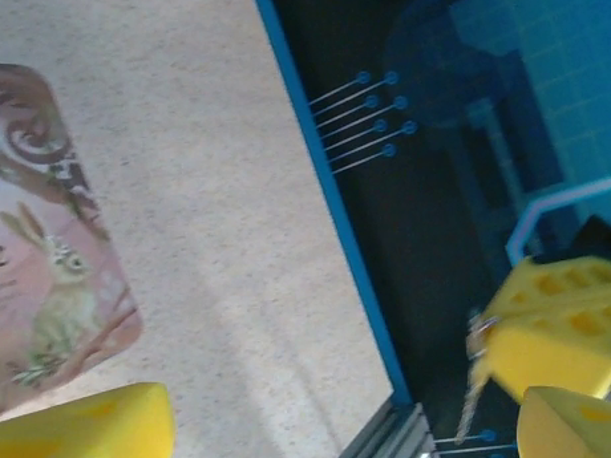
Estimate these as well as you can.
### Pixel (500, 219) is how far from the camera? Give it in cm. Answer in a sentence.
Pixel (500, 219) sits 66.4 cm from the camera.

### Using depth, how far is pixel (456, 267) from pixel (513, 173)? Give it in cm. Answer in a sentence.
Measured in 3D, the distance from pixel (456, 267) to pixel (513, 173) is 15.0 cm.

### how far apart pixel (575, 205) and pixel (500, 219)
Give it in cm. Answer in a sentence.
A string stretched from pixel (575, 205) to pixel (500, 219) would measure 9.3 cm.

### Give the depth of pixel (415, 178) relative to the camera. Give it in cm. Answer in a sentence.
The range from the camera to pixel (415, 178) is 71.6 cm.

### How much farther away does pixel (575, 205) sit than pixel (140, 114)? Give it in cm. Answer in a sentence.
Taking pixel (140, 114) as the reference, pixel (575, 205) is farther away by 12.5 cm.

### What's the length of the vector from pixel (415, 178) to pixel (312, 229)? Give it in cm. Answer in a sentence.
The direct distance between pixel (415, 178) and pixel (312, 229) works out to 16.6 cm.

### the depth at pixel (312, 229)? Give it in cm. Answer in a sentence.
Pixel (312, 229) lies at roughly 67.3 cm from the camera.

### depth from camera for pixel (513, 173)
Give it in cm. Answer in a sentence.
The scene depth at pixel (513, 173) is 64.7 cm.

